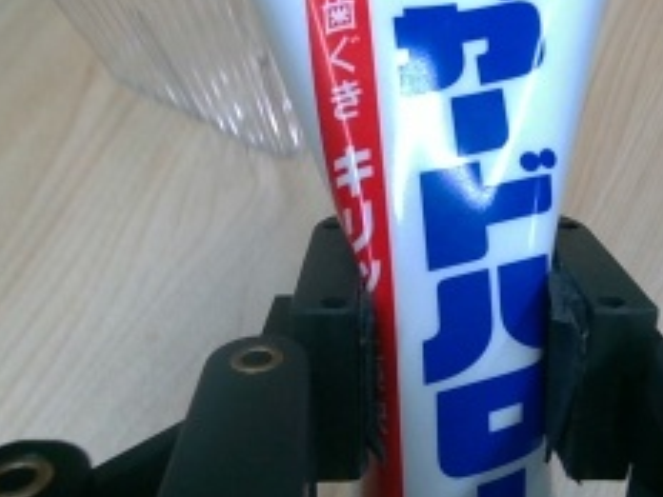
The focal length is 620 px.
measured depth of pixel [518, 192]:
8 centimetres.
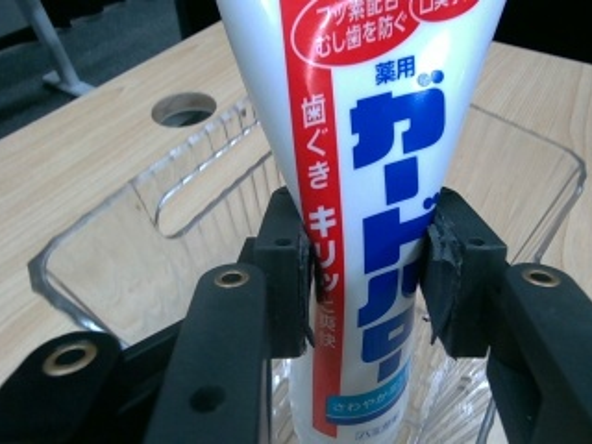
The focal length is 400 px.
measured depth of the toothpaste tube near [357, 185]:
8 centimetres.
